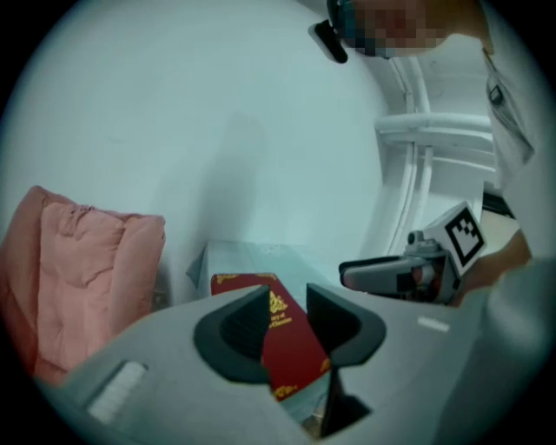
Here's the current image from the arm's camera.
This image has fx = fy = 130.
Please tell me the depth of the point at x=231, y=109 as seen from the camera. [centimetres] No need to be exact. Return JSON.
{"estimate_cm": 45}
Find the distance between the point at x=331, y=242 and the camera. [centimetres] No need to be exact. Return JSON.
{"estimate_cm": 103}
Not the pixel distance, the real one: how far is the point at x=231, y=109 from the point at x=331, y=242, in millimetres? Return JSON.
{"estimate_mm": 1083}
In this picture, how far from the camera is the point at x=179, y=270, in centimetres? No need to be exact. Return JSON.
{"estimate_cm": 50}
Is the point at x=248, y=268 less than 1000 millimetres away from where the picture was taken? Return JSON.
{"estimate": true}
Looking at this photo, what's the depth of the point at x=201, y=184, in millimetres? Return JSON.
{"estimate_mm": 488}
